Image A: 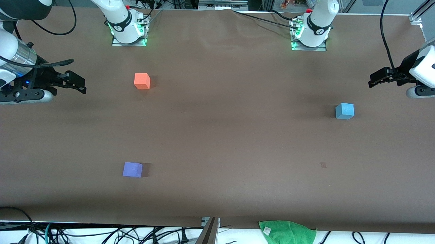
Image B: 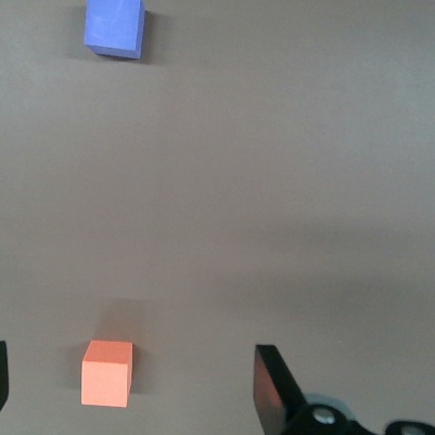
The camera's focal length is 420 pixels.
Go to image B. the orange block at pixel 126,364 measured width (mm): 65
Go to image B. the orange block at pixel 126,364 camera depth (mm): 547
